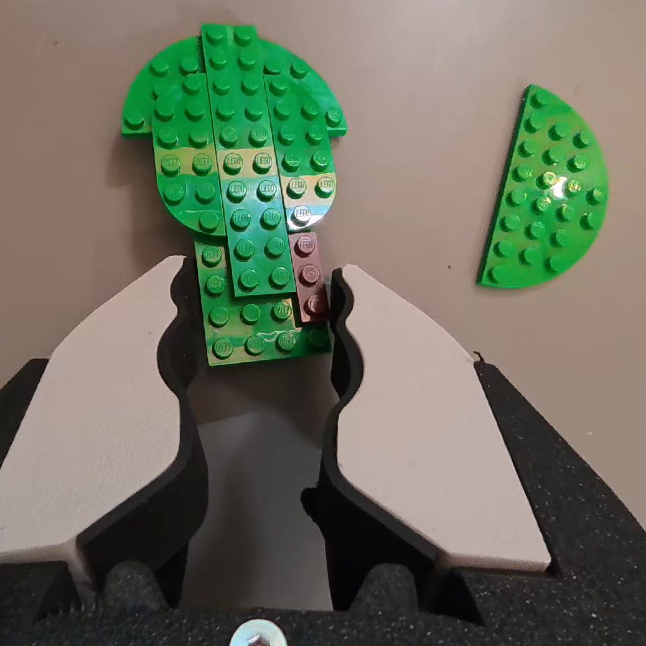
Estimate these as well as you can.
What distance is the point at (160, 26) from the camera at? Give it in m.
0.142
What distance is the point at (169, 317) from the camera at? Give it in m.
0.099
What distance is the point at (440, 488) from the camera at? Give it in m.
0.073
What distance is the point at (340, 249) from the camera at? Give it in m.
0.150
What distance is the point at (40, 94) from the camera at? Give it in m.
0.135
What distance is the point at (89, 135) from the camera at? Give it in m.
0.137
